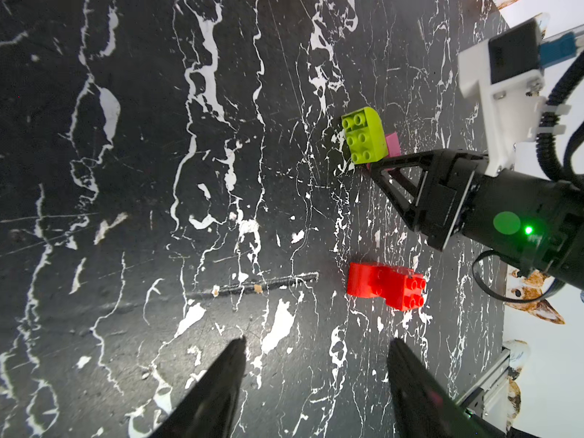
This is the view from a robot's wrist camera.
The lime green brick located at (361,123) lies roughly 19.0 cm from the fingertips.
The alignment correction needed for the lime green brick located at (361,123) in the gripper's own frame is 4.1 cm to the right and 5.5 cm up.
